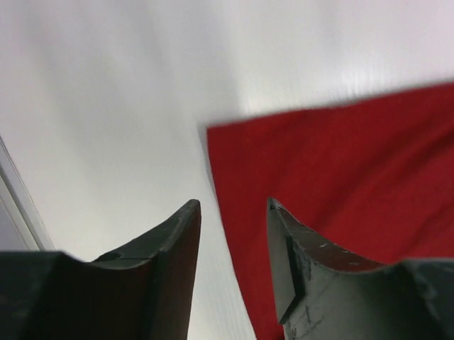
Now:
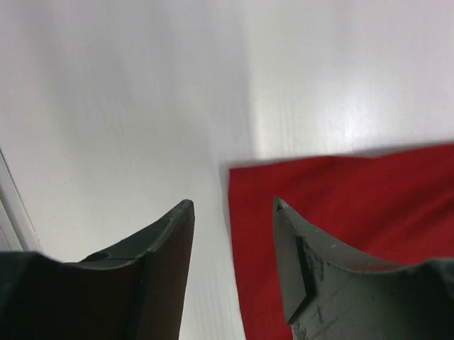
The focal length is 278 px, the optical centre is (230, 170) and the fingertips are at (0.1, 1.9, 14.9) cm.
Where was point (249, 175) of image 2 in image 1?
[227, 134]
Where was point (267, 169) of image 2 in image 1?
[245, 126]
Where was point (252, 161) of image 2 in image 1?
[229, 119]
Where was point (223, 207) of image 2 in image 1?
[206, 166]
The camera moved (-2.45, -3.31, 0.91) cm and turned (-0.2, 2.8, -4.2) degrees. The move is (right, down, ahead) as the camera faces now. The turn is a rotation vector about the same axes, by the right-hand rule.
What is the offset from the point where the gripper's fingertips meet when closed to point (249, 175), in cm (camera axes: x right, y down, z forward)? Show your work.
Match in image 1: (227, 134)
Lens distortion: small
With the camera's turn undone = (227, 134) rotated by (0.2, -2.8, 4.2) degrees = (216, 132)
Shift in y = 132 - 175 = -43 px
Pixels from centre = 132 - 170 = -38 px
Depth = (focal length * move down - pixels from centre * move ahead) / shift = (278 * (-3.31) - (-38) * 0.91) / (-43) = (-920.18 - (-34.58)) / (-43) = -885.6 / (-43) = 20.6 cm
Right of the camera = (x - centre x) * depth / focal length = (249 - 230) * 20.6 / 278 = 1.4 cm
Down from the camera = (y - centre y) * depth / focal length = (175 - 170) * 20.6 / 278 = 0.4 cm
Offset = (right, down, depth) - fingertips = (1.4, 0.4, 20.6) - (0.1, 1.9, 14.9) = (1.3, -1.5, 5.7) cm
Would the fingertips close on that exact spot? no
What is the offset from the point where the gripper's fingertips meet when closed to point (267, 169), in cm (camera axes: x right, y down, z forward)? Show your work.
Match in image 1: (245, 126)
Lens distortion: small
With the camera's turn undone = (245, 126) rotated by (0.2, -2.8, 4.2) degrees = (235, 126)
Shift in y = 126 - 169 = -43 px
Pixels from centre = 126 - 170 = -44 px
Depth = (focal length * move down - pixels from centre * move ahead) / shift = (278 * (-3.31) - (-44) * 0.91) / (-43) = (-920.18 - (-40.04)) / (-43) = -880.14 / (-43) = 20.5 cm
Right of the camera = (x - centre x) * depth / focal length = (267 - 230) * 20.5 / 278 = 2.7 cm
Down from the camera = (y - centre y) * depth / focal length = (169 - 170) * 20.5 / 278 = -0.1 cm
Offset = (right, down, depth) - fingertips = (2.7, -0.1, 20.5) - (0.1, 1.9, 14.9) = (2.6, -2.0, 5.6) cm
Would the fingertips close on that exact spot? no
